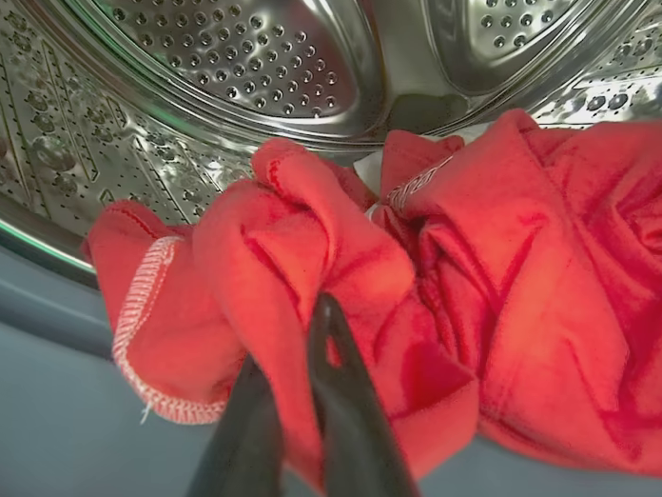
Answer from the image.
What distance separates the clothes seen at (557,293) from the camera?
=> about 11.5 centimeters
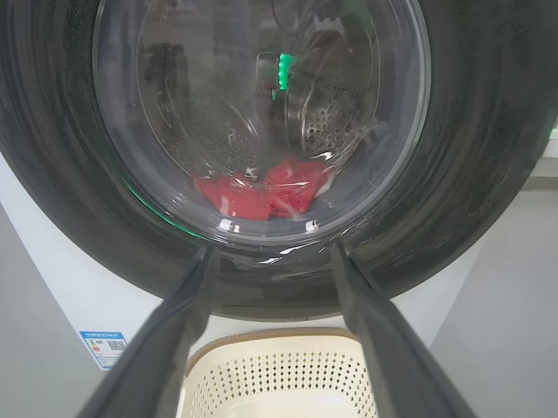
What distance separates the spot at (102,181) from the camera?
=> about 29.3 centimeters
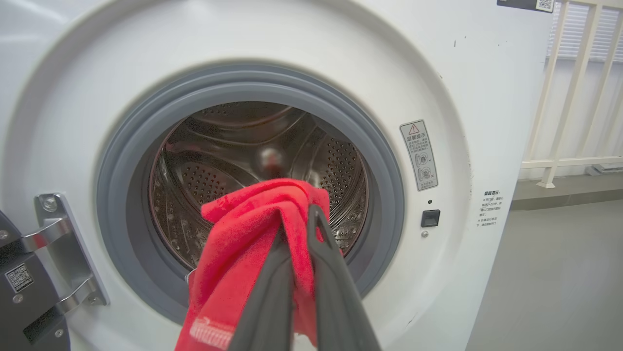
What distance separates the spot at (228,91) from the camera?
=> about 20.9 centimeters
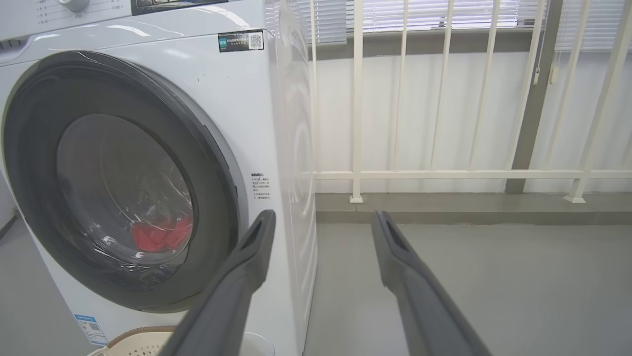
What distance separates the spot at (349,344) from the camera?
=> about 64.2 centimeters
